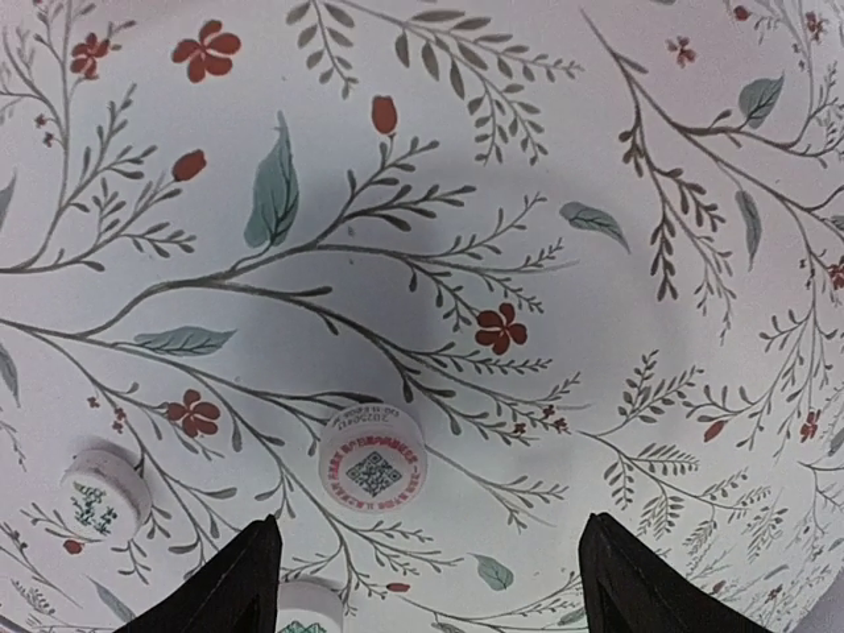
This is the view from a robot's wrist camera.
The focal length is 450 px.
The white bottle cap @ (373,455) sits 11.1 centimeters from the camera.
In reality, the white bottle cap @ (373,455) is 2.8 centimeters wide.
